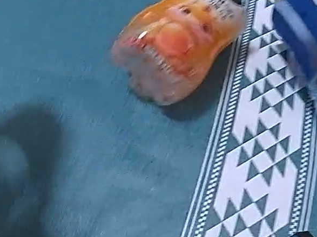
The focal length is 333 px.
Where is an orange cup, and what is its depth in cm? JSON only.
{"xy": [179, 49], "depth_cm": 18.1}
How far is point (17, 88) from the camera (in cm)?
25.9
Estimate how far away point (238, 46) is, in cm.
24.0
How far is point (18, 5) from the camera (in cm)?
31.9
